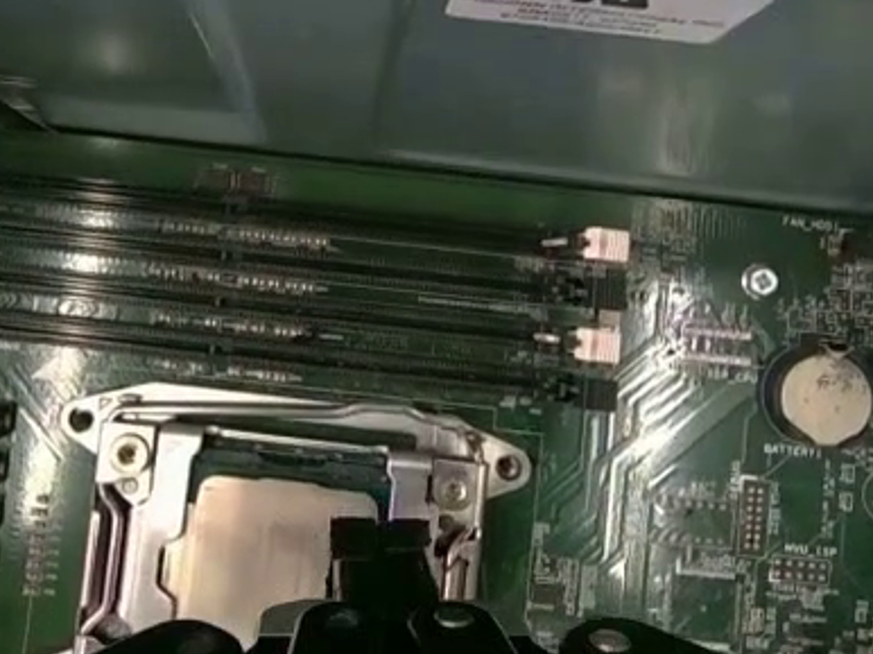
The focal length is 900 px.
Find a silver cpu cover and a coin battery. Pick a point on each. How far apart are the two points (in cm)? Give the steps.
Silver cpu cover: pixel (132, 530), depth ≈ 18.9 cm
Coin battery: pixel (817, 390), depth ≈ 19.1 cm
Gap in the image plane ≈ 14.9 cm
Depth gap = 19.1 - 18.9 = 0.2 cm
Distance = √(gap in the image plane² + depth gap²) = √(14.9² + 0.2²) = 14.9 cm
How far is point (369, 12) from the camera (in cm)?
10.3
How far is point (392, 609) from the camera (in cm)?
12.3
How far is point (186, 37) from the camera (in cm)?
12.6
